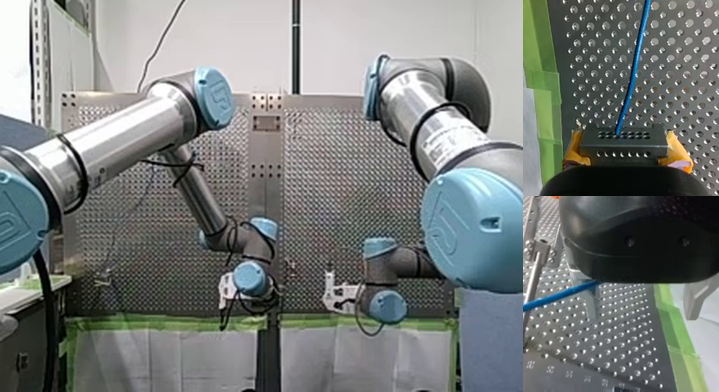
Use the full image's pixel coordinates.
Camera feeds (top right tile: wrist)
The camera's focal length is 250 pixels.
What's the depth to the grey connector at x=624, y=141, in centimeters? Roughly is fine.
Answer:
Around 12 centimeters.
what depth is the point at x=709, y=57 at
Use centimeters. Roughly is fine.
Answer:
Close to 29 centimeters.
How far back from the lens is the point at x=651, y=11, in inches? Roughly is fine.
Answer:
Roughly 11 inches.
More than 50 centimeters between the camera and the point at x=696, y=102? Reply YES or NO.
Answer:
NO
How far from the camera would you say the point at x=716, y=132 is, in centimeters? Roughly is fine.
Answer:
That's 32 centimeters.
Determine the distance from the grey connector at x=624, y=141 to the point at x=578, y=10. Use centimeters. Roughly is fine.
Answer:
About 24 centimeters, straight-line.
